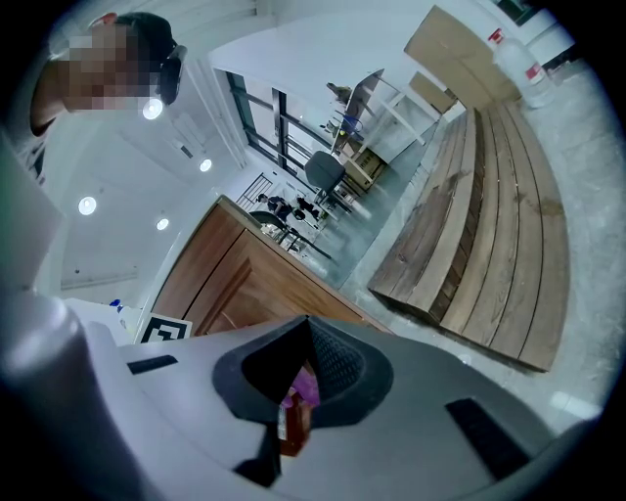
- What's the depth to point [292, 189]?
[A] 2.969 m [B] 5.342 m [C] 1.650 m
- [B]
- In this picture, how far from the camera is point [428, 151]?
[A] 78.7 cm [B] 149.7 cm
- [A]
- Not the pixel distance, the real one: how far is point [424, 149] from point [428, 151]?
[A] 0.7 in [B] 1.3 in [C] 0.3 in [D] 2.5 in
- [D]
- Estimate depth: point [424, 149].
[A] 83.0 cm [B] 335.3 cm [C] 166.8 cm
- [A]
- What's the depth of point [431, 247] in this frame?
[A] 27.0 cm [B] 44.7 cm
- [B]
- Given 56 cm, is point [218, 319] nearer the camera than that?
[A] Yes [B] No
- [A]
